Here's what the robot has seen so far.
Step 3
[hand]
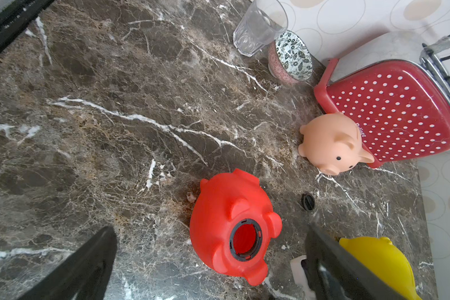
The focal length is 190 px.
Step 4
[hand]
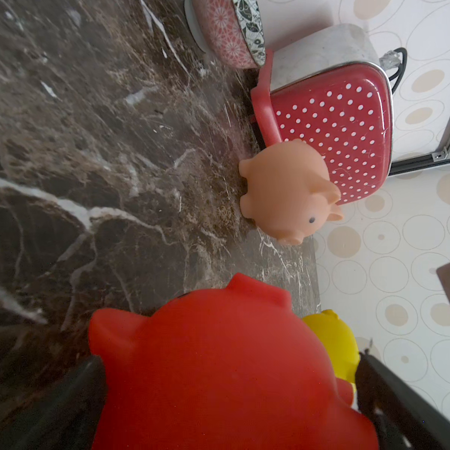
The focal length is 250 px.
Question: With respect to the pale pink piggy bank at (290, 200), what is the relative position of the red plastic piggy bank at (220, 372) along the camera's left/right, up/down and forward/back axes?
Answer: left 71 millimeters, down 69 millimeters, back 195 millimeters

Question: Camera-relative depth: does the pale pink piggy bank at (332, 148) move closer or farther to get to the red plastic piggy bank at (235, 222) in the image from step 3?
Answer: closer

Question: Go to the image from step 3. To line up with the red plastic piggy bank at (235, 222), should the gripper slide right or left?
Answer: right

